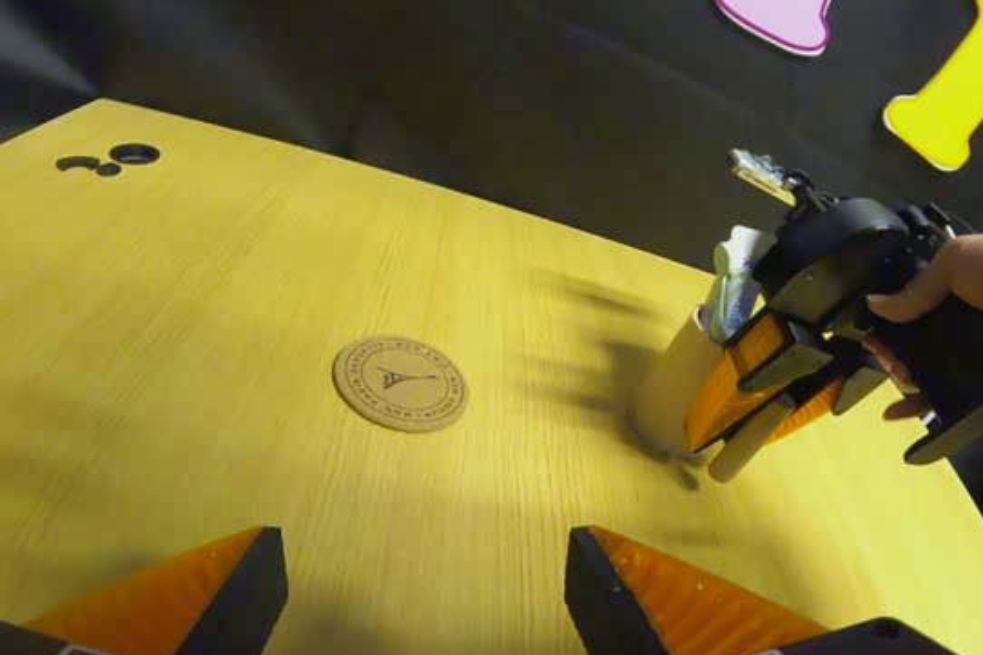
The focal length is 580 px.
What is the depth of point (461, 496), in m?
0.298
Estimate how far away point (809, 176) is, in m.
0.587
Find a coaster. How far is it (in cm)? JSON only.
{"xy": [399, 383], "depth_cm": 36.5}
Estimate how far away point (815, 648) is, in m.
0.065
